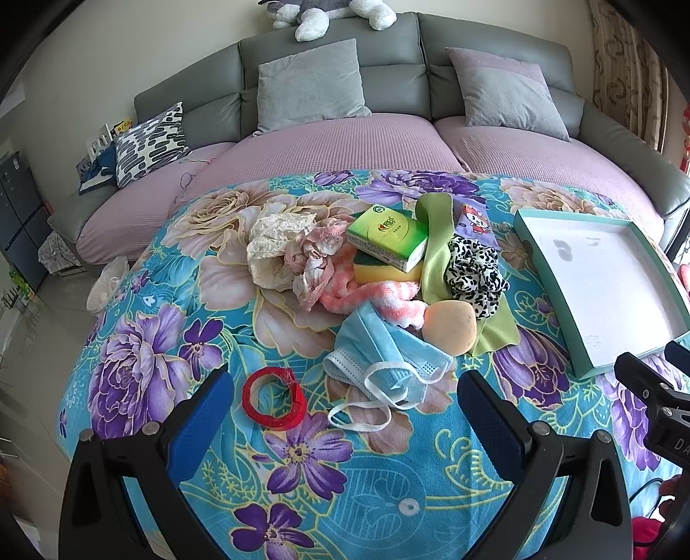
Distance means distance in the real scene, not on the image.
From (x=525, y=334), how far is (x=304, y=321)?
0.726ft

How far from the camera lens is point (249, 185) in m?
0.48

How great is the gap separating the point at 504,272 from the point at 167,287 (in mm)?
436

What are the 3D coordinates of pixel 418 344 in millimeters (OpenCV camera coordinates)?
(58, 37, 198)

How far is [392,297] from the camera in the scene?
202 mm

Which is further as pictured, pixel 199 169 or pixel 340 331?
pixel 199 169

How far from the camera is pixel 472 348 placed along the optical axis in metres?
0.21

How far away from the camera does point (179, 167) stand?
75.4 centimetres

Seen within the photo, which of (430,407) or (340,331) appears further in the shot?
(340,331)

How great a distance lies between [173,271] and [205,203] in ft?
0.65

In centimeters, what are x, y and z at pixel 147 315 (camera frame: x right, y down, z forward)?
(-26.9, 2.5, 29.0)

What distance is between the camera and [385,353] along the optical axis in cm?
18.5

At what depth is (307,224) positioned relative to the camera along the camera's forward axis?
296 mm

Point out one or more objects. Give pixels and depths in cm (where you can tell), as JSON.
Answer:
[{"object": "yellow sponge", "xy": [380, 271], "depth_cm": 23.5}, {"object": "pink-white fluffy towel", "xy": [388, 297], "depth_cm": 20.2}, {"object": "peach sponge puff", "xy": [451, 327], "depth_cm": 20.6}, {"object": "green cloth", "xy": [436, 241], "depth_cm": 20.8}, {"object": "red tape ring", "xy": [273, 402]}, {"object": "empty teal-rimmed white tray", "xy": [604, 280]}]

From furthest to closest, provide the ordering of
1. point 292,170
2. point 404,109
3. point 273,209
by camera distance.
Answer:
point 404,109
point 292,170
point 273,209

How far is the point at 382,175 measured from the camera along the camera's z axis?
17.05 inches

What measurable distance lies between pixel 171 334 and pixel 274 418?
0.18m

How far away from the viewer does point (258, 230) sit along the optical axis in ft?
1.00
